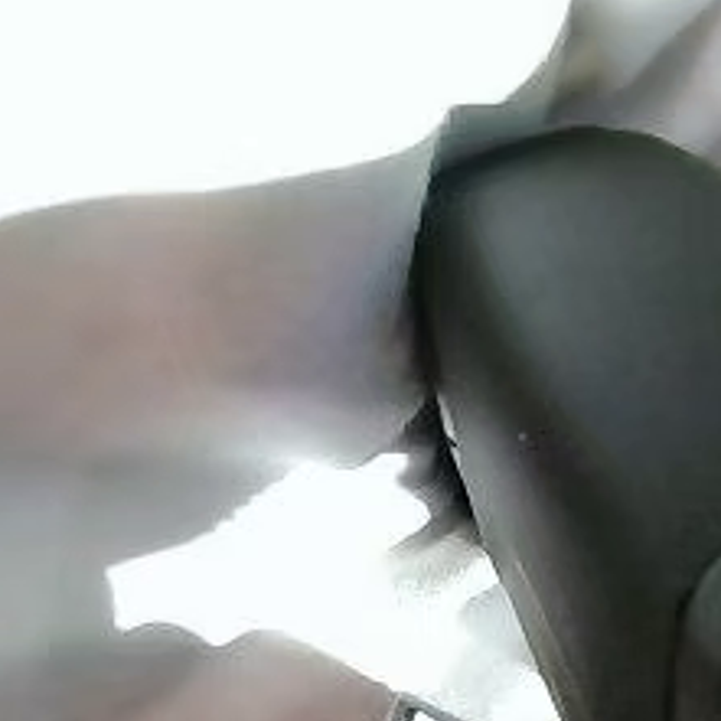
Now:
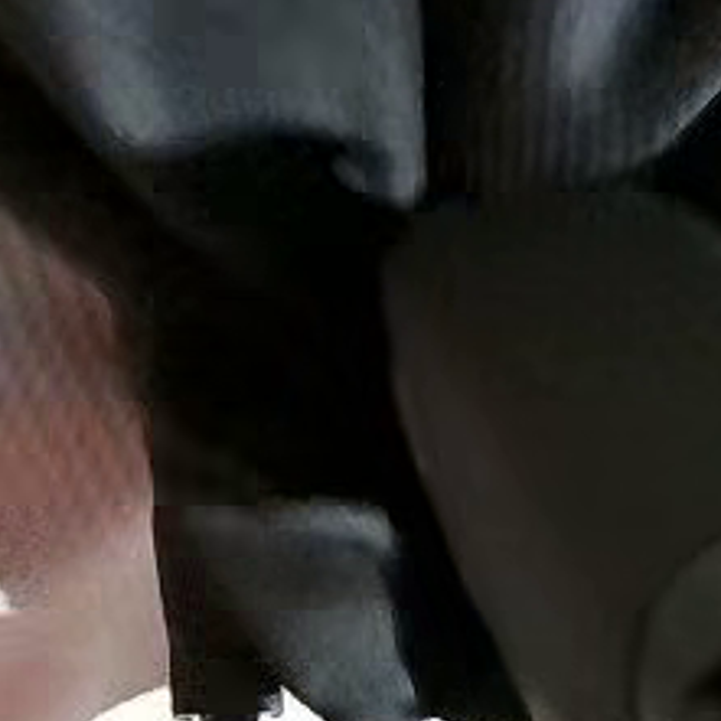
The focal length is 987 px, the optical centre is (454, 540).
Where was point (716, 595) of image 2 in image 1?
on the gripper
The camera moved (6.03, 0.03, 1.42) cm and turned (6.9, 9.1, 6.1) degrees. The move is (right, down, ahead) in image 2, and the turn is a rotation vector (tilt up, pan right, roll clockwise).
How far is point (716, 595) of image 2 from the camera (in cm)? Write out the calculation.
Same point in image 1: it moves with the camera, so can't triangulate
Depth ≈ 5.0 cm
